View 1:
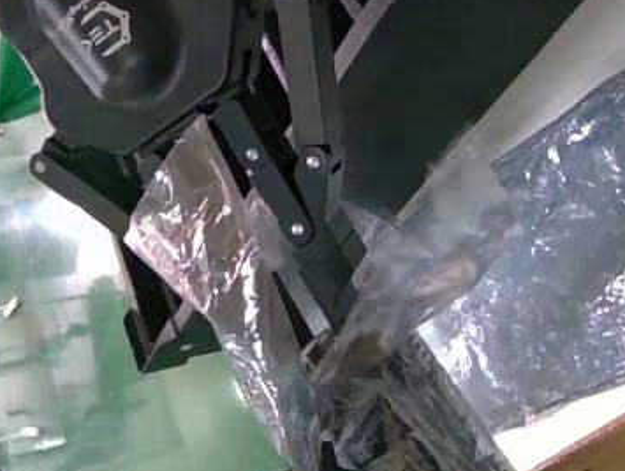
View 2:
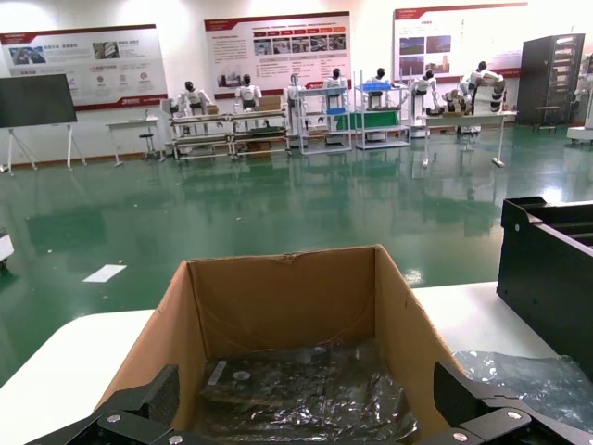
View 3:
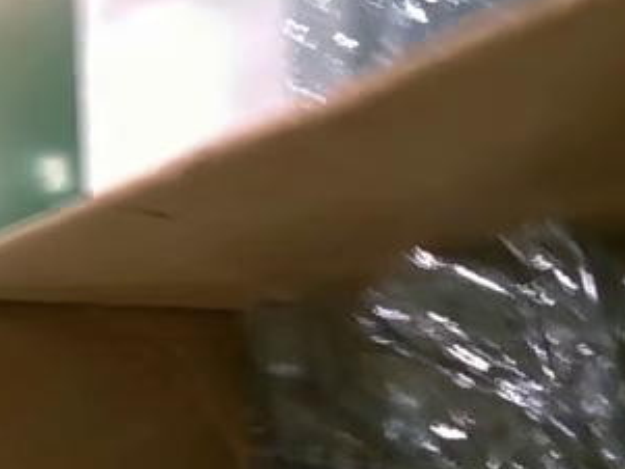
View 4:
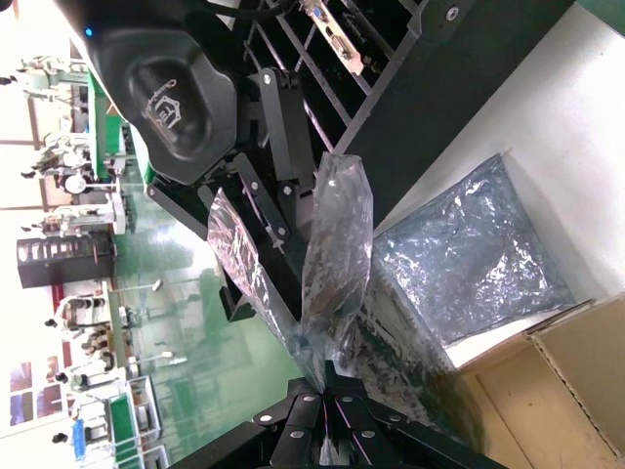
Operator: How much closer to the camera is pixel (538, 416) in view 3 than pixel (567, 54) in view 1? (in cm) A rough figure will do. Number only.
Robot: 16
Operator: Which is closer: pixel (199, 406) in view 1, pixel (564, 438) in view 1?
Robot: pixel (564, 438) in view 1
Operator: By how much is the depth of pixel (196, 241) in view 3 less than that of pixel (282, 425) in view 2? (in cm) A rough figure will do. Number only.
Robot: 15
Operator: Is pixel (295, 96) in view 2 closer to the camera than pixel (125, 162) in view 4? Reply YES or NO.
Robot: NO
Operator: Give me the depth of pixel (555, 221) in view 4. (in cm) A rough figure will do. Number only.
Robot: 35
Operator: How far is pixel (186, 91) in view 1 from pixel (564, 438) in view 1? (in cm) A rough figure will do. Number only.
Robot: 37
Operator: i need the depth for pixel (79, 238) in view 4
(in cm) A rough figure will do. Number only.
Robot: 627
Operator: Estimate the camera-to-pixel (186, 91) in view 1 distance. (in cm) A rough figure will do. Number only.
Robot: 18
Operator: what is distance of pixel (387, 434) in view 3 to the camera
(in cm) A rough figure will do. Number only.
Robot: 30
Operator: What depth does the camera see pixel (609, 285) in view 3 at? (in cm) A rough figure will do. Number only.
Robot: 26
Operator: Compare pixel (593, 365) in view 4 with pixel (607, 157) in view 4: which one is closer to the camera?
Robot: pixel (593, 365) in view 4
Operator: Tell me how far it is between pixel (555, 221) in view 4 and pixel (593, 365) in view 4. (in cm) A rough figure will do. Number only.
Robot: 17
